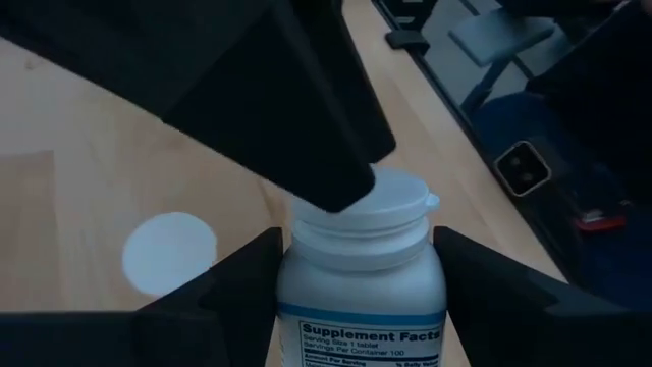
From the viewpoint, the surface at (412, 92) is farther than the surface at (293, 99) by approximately 12.6 inches.
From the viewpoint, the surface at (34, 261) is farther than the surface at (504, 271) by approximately 5.3 inches.
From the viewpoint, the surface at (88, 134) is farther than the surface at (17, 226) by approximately 1.7 inches.
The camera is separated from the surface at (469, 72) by 29.7 inches.
